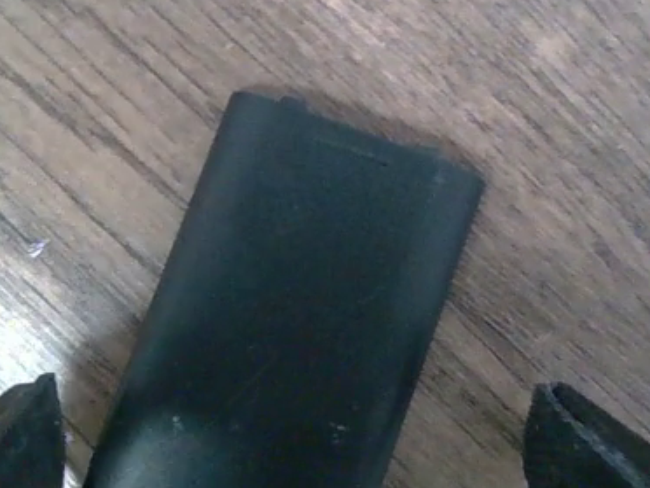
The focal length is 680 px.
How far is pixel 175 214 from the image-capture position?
0.338 ft

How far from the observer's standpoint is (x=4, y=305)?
0.10m

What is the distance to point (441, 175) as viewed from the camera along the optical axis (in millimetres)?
97

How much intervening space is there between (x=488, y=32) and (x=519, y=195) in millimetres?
25

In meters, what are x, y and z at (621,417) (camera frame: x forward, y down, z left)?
(0.102, 0.025, -0.043)

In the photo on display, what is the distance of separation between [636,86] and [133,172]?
7.6 centimetres

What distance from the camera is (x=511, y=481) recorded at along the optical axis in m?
0.09

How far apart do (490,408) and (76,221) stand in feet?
0.22

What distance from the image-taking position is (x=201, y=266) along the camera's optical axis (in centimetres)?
9.8

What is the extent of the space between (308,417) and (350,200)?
0.03 meters

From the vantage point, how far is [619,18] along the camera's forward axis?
0.324 ft

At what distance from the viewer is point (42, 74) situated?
4.03 inches

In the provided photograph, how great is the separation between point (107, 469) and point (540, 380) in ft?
0.21

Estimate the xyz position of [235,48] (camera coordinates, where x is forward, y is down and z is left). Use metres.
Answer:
(0.101, -0.030, 0.014)

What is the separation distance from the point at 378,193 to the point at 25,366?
60 millimetres

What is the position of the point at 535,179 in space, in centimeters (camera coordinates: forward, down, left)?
(10.1, -1.0, -3.1)

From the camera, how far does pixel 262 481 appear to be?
0.10 metres

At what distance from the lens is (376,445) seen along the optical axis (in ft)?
0.32
